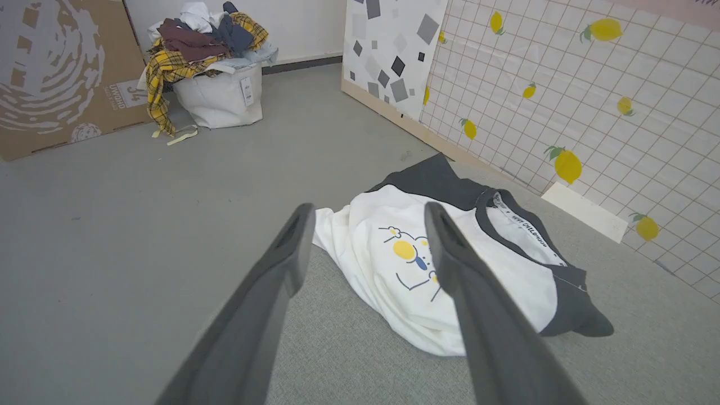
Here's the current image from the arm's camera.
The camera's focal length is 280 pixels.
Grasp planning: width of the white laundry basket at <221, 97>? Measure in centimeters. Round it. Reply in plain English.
I'd estimate 20 cm.

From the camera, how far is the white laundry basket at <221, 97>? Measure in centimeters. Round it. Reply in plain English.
The white laundry basket at <221, 97> sits about 104 cm away.

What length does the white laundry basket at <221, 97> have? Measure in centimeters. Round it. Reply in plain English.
It's 30 cm long.

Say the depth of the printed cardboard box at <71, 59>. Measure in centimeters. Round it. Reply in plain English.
Looks like 85 cm.

